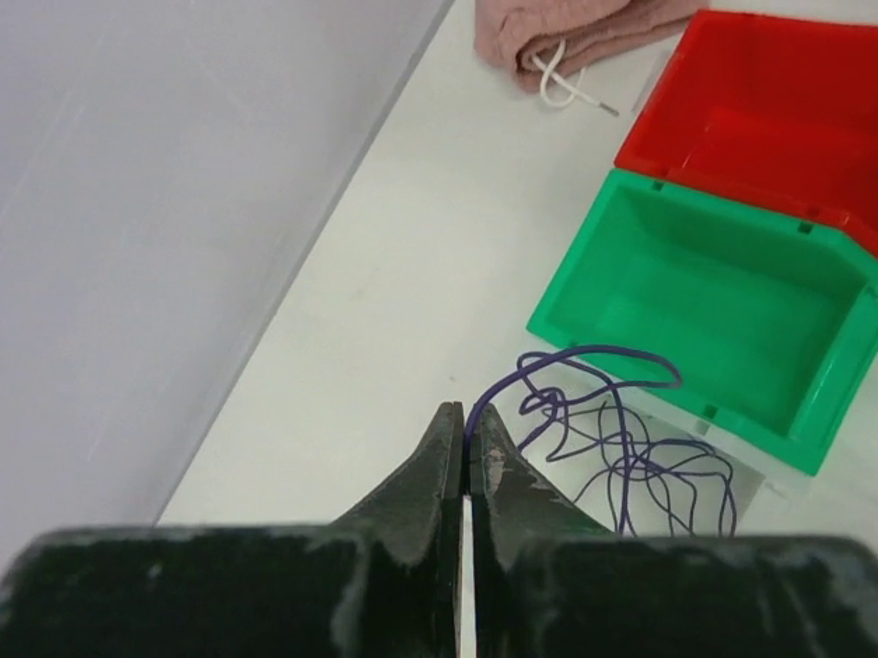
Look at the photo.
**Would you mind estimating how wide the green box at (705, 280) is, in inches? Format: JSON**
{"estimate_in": 4.7}

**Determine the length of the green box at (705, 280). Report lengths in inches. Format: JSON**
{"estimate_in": 7.1}

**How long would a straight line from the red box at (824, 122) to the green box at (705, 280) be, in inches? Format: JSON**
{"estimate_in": 5.2}

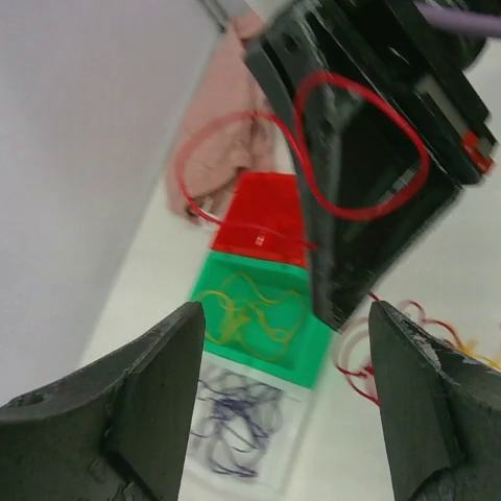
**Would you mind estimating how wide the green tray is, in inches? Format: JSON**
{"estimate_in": 4.7}

